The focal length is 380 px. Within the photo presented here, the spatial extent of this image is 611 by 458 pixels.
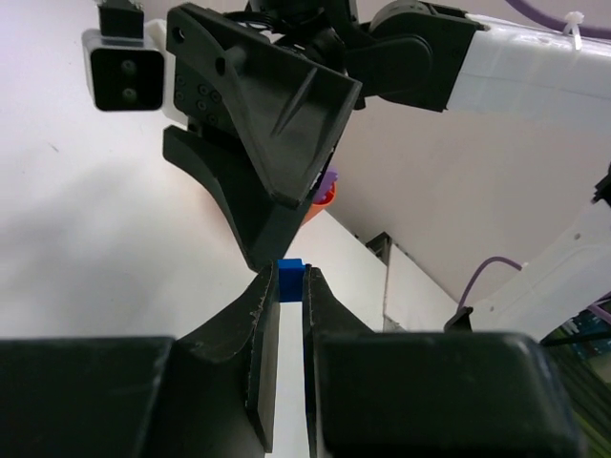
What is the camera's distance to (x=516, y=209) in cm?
67.5

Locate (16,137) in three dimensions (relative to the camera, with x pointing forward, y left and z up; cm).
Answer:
(35.7, 28.2, 8.8)

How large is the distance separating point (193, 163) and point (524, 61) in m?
0.22

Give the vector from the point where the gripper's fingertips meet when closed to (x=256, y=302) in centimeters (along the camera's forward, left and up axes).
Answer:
(-4.5, 0.8, -0.2)

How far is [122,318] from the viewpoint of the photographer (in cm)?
33.1

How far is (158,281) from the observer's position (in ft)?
1.23

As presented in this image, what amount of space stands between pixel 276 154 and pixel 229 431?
0.345 ft

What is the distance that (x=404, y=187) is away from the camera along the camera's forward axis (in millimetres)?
702

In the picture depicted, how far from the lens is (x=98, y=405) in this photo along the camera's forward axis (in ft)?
0.10

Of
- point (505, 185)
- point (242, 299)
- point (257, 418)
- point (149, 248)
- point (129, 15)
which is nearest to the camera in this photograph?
point (257, 418)

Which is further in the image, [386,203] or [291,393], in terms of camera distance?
[386,203]

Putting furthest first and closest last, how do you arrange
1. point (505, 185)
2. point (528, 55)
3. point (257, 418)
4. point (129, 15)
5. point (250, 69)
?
1. point (505, 185)
2. point (528, 55)
3. point (129, 15)
4. point (250, 69)
5. point (257, 418)

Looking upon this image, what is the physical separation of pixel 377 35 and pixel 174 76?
131mm

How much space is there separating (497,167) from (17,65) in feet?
2.27

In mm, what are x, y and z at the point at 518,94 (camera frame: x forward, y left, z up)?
(250, -142, 91)

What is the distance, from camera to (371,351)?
1.31 inches

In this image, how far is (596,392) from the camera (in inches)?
128.86

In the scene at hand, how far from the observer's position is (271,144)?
15.1 cm

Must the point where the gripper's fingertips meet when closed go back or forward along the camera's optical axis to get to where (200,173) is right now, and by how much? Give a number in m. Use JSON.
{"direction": "forward", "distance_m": 0.068}

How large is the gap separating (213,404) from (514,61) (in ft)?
0.88

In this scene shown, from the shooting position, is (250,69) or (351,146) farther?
(351,146)

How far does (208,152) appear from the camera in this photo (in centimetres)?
21.5

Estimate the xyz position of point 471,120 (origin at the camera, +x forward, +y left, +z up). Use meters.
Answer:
(0.612, -0.267, 0.179)

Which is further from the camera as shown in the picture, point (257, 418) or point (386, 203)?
point (386, 203)

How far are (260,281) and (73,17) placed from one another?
57.6 cm

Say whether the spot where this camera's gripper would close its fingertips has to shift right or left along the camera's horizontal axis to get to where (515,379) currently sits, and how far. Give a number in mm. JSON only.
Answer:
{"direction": "right", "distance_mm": 24}

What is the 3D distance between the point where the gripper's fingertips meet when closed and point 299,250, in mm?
409
